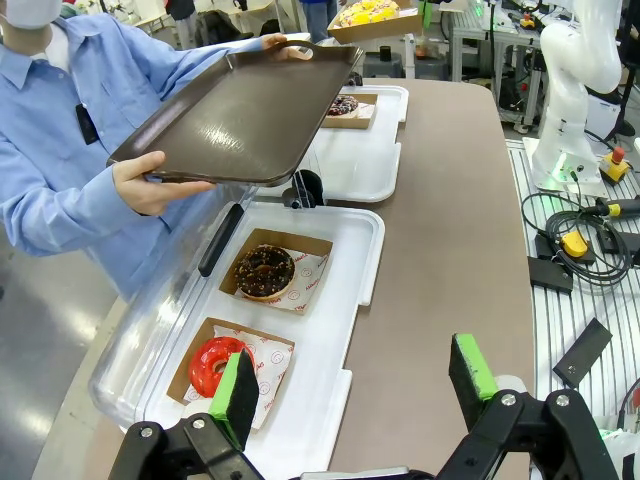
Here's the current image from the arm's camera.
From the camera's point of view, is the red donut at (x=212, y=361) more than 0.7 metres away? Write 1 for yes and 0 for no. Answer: 0
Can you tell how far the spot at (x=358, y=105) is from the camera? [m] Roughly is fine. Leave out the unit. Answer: 0.86
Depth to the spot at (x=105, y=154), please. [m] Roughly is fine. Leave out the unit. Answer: 0.53
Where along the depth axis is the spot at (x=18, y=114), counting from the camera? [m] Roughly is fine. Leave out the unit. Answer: 0.40
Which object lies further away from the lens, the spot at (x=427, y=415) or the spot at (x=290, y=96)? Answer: spot at (x=290, y=96)
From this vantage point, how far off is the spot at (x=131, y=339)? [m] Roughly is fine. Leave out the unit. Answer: 0.33
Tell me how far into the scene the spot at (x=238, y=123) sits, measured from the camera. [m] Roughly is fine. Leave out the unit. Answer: 0.50
